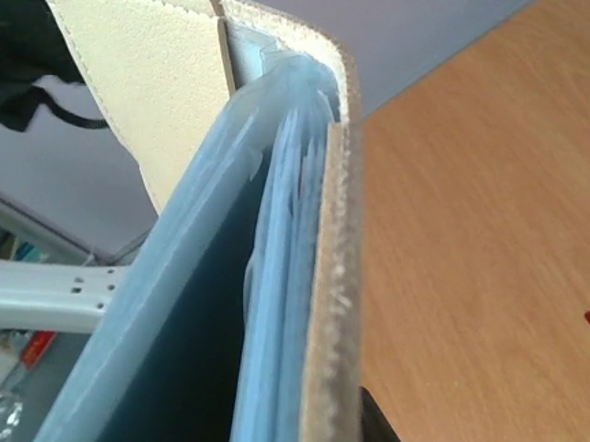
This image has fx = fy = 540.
Along the camera's viewing axis, the spot at pixel (4, 438) is 30 in out.
A string stretched from the spot at pixel (68, 343) to the spot at pixel (575, 293) would measure 27 in.
Measured point to point, the spot at pixel (536, 60) and the spot at pixel (514, 182) are 6 in apart.
The spot at pixel (519, 130) sits 21 in from the camera.
The estimated distance from the spot at pixel (519, 130) to the spot at pixel (437, 100) is 5 in.
The camera is separated from the spot at pixel (575, 293) by 16 in.
